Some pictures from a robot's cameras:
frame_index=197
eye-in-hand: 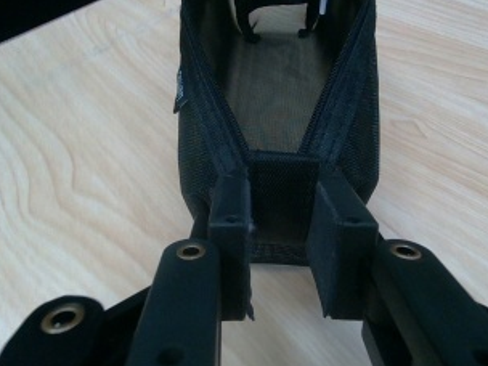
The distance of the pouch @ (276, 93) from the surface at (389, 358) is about 0.193 metres.
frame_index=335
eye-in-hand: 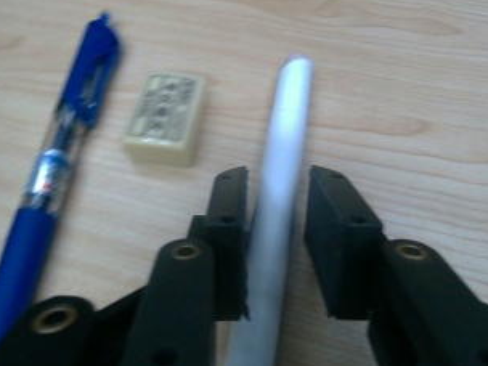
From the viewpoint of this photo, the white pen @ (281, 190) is 0.095 metres away.
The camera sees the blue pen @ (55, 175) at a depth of 0.112 metres.
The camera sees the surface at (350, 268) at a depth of 0.074 metres.
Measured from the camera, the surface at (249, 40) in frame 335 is 0.153 metres away.
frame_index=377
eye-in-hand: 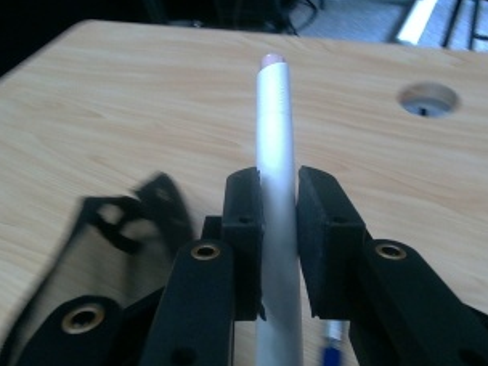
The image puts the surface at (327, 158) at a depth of 0.290 metres.
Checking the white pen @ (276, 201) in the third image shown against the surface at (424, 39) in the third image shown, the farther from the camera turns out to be the surface at (424, 39) in the third image shown.
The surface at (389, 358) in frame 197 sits 0.065 metres from the camera.
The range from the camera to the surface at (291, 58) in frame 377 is 0.394 metres.
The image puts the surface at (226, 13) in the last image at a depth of 1.401 metres.
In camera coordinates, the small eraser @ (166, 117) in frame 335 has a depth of 0.118 metres.
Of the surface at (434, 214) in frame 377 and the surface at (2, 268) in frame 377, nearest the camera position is the surface at (434, 214) in frame 377.
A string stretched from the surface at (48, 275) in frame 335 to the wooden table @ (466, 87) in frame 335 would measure 0.166 metres.
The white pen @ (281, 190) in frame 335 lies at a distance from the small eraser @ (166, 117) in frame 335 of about 0.049 metres.
